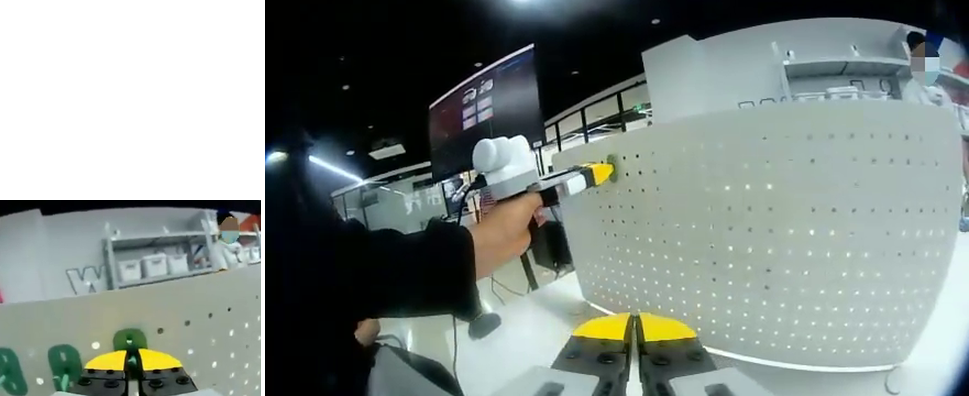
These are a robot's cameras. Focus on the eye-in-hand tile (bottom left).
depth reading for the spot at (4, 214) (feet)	7
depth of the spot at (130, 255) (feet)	9
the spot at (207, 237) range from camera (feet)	8
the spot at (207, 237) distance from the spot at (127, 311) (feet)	9
